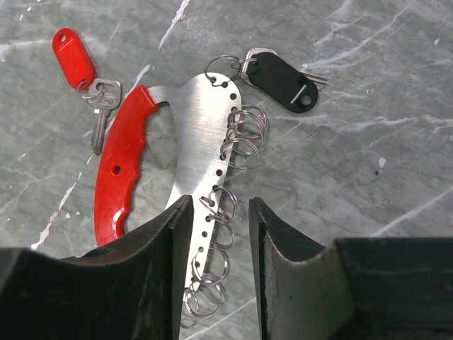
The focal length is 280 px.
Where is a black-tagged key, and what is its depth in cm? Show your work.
Position in the image: (270, 74)
Opposite edges: (253, 61), (314, 105)
Size in pixels = √((314 - 253)² + (105 - 61)²) = 75 px
Real size ≈ 4.7 cm
Depth = focal length · real size / size in pixels = 280 · 4.7 / 75 = 17.5 cm
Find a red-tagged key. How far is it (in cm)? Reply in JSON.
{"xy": [69, 51], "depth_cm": 19.7}
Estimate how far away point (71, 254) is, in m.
0.200
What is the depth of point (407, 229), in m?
0.161
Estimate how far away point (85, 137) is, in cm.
19.9
